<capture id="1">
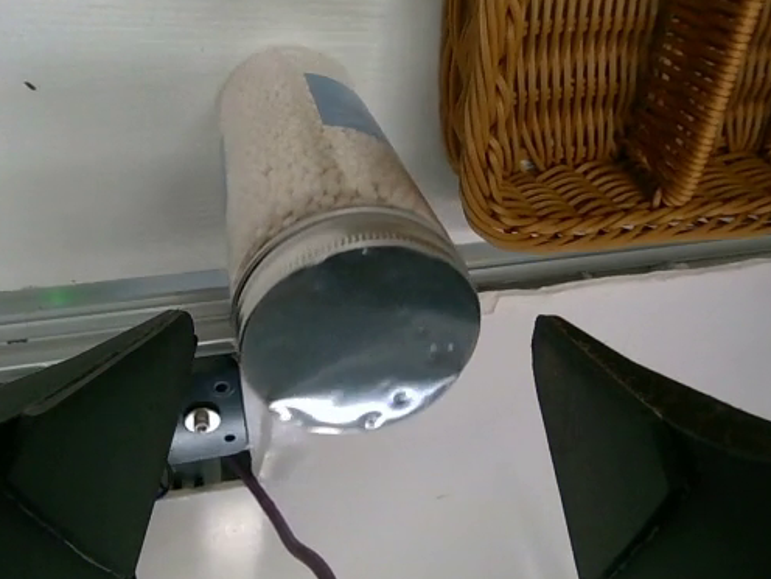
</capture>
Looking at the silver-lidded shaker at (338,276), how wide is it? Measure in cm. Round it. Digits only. 5
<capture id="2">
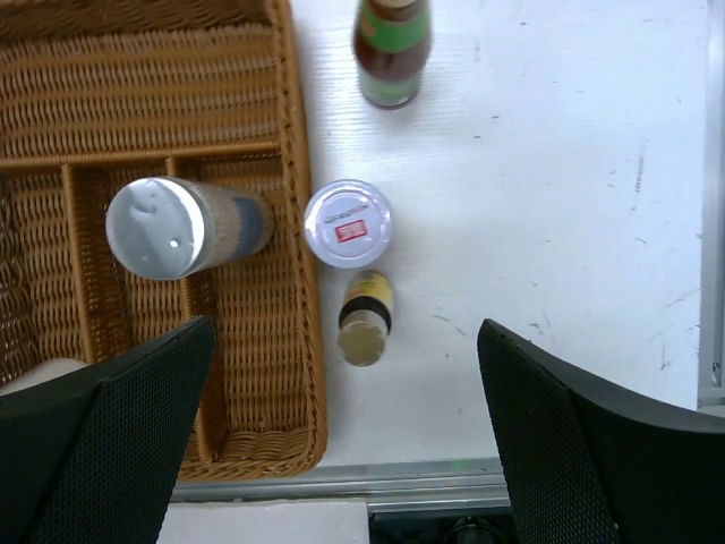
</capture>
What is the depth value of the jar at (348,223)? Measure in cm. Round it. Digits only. 30
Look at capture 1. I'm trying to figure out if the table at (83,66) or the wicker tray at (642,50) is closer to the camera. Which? table
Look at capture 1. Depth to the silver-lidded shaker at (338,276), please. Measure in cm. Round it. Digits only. 13
